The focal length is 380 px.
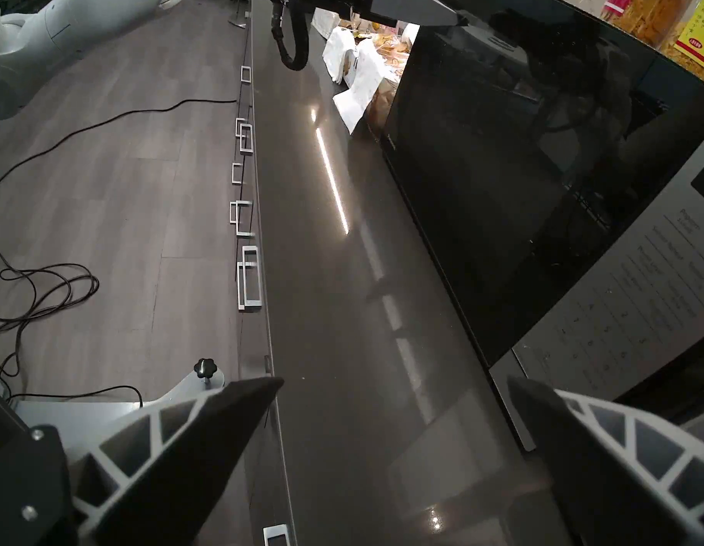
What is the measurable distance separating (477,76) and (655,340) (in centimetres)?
30.9

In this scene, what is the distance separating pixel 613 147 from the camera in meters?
0.231

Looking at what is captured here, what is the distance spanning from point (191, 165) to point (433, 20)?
1.803 meters

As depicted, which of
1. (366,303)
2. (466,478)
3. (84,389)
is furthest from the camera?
(84,389)

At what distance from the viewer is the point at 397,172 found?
56.2cm

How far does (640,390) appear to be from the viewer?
0.687ft

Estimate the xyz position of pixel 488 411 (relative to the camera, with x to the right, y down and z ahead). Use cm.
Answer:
(12.9, 13.3, 33.8)

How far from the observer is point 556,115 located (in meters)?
0.279

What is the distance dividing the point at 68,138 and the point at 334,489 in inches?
89.10

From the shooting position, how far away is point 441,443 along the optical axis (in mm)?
308

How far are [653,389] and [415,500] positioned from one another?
7.47 inches

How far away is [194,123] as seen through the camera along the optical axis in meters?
2.114

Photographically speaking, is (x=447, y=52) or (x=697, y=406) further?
(x=447, y=52)

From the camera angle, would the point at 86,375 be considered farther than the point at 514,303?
Yes

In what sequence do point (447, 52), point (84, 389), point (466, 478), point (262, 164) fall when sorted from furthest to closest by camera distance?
point (84, 389)
point (262, 164)
point (447, 52)
point (466, 478)

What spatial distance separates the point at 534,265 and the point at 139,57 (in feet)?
10.547

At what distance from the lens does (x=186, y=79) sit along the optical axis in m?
2.452

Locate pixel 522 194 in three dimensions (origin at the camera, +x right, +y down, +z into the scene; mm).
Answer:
(150, -71, 316)

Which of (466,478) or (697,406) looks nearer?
(697,406)

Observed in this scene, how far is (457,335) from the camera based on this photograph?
39.4cm

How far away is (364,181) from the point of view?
1.811 feet

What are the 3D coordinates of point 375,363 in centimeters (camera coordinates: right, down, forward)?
(2.1, 8.4, 34.7)

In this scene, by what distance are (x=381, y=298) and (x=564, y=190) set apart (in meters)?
0.210
